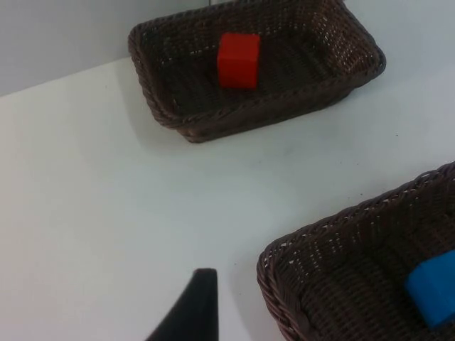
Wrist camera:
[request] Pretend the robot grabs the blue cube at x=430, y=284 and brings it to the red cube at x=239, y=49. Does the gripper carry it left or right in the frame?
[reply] left
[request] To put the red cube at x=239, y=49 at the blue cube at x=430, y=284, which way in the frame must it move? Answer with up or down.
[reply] down
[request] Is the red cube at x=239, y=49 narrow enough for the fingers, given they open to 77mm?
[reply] yes
